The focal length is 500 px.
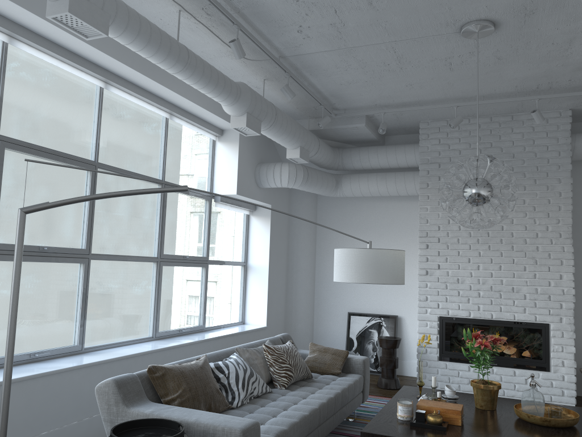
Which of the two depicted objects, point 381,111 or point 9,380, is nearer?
point 9,380

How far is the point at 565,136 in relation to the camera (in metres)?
5.63

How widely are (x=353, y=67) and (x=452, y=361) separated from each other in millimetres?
3519

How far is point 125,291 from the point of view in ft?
73.1

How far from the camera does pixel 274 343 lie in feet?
15.5

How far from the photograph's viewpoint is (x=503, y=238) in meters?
5.77

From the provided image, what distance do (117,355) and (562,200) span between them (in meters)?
4.81

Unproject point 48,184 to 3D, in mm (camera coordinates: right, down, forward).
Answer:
(-9285, -1314, 19261)

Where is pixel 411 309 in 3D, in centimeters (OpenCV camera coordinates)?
(159, 120, 665)

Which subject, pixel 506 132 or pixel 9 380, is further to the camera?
pixel 506 132

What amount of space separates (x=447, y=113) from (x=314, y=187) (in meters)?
1.81

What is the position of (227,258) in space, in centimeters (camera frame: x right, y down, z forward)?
(-494, 309, 3891)

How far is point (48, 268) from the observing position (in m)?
19.1

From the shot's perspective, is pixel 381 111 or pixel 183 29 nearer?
pixel 183 29

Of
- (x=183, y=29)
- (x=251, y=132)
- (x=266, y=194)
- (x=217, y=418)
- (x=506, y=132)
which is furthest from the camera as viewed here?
(x=266, y=194)

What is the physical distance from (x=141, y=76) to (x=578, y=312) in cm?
544

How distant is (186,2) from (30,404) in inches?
116

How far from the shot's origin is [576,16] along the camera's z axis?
3646mm

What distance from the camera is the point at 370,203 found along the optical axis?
7.02 m

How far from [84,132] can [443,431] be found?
67.9 feet

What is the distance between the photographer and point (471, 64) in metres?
4.53

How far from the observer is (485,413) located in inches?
135

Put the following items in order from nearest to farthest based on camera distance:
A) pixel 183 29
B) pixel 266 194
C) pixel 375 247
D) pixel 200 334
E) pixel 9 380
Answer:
pixel 9 380 → pixel 183 29 → pixel 200 334 → pixel 266 194 → pixel 375 247
